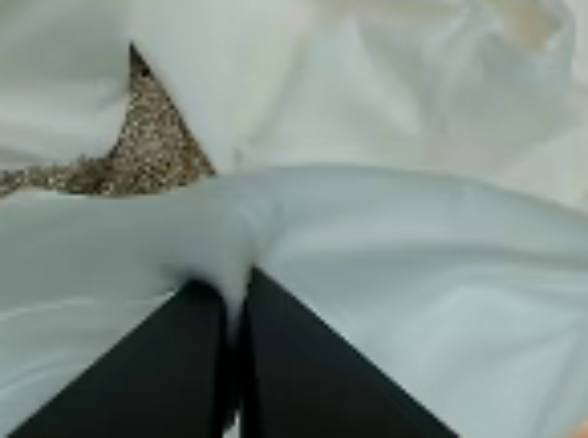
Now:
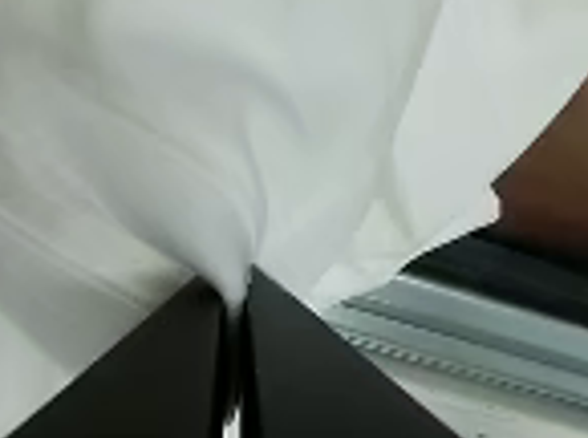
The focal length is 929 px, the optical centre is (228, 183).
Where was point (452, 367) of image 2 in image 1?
out of view
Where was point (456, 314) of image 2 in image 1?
out of view
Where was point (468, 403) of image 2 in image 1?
out of view
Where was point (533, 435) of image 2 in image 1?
out of view
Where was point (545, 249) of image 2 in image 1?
out of view
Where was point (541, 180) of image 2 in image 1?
out of view
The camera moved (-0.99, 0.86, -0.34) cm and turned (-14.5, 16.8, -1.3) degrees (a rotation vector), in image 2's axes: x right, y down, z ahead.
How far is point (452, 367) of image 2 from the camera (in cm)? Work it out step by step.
Match in image 1: out of view, so can't triangulate
Depth by eye: about 39.9 cm
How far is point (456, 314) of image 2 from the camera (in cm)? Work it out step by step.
Match in image 1: out of view, so can't triangulate
Depth by eye: about 38.8 cm
